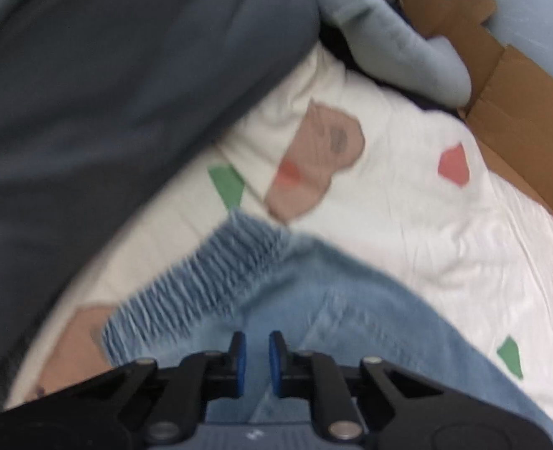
the spot at (x=460, y=239) vs the spot at (x=482, y=358) nearer ... the spot at (x=482, y=358)
viewer distance to the spot at (x=482, y=246) ... 0.325 m
the spot at (x=334, y=176) range from camera ... 0.315 m
camera depth of the spot at (x=422, y=114) ... 0.341 m
camera-to-spot at (x=348, y=153) distance ... 0.317 m
direct distance the spot at (x=334, y=176)–the spot at (x=176, y=215) ... 0.163 m
depth reading for the spot at (x=176, y=215) ... 0.283 m
